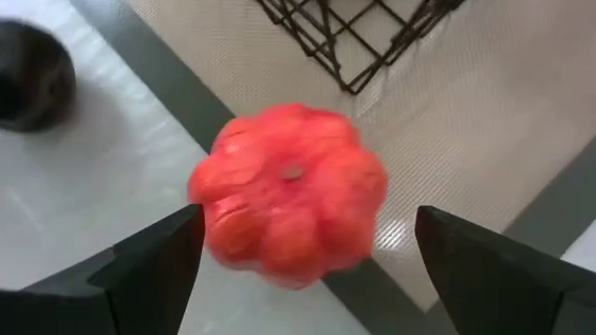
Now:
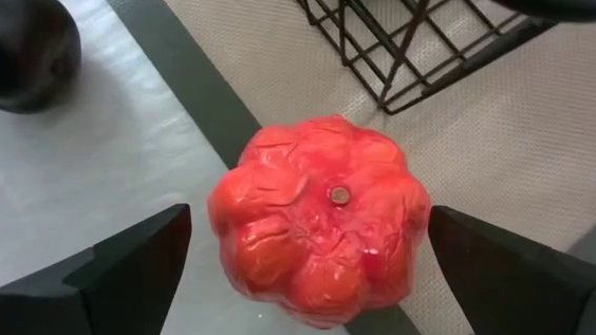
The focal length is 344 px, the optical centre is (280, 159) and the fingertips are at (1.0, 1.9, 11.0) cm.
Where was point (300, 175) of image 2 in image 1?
[258, 157]
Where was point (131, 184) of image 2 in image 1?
[130, 185]
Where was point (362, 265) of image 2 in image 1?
[317, 229]
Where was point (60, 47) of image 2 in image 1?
[55, 72]
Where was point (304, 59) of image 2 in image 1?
[273, 55]
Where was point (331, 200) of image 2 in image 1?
[286, 175]
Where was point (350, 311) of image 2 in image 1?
[311, 270]
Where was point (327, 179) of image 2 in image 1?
[281, 158]
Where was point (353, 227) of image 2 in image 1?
[306, 197]
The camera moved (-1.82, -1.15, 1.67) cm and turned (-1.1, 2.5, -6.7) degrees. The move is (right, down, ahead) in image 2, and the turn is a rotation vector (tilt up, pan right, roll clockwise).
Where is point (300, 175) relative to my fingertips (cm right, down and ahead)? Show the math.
Match in image 1: (258, 157)
Lens distortion: small
Corrected for the turn = (258, 157) rotated by (1.1, -2.5, 6.7) degrees = (244, 147)
Disparity in x = 244 - 300 = -56 px
Pixels from centre = 244 - 280 = -36 px
Depth = (focal length · move right - pixels from centre · move ahead) / disparity = (344 · (-1.82) - (-36) · 1.67) / (-56) = (-626.08 - (-60.12)) / (-56) = -565.96 / (-56) = 10.1 cm
Right of the camera = (x - centre x) · depth / focal length = (300 - 280) · 10.1 / 344 = 0.6 cm
Down from the camera = (y - centre y) · depth / focal length = (175 - 159) · 10.1 / 344 = 0.5 cm
Offset = (right, down, depth) - fingertips = (0.6, 0.5, 10.1) - (1.0, 1.9, 11.0) = (-0.4, -1.4, -0.9) cm
Between the fingers? maybe
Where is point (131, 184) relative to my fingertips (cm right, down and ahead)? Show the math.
Match in image 1: (130, 185)
Lens distortion: small
Corrected for the turn = (130, 185) rotated by (1.1, -2.5, 6.7) degrees = (110, 160)
Disparity in y = 160 - 184 = -24 px
Pixels from centre = 160 - 159 = 1 px
Depth = (focal length · move down - pixels from centre · move ahead) / disparity = (344 · (-1.15) - 1 · 1.67) / (-24) = (-395.6 - 1.67) / (-24) = -397.27 / (-24) = 16.6 cm
Right of the camera = (x - centre x) · depth / focal length = (131 - 280) · 16.6 / 344 = -7.2 cm
Down from the camera = (y - centre y) · depth / focal length = (184 - 159) · 16.6 / 344 = 1.2 cm
Offset = (right, down, depth) - fingertips = (-7.2, 1.2, 16.6) - (1.0, 1.9, 11.0) = (-8.2, -0.7, 5.6) cm
Between the fingers? no
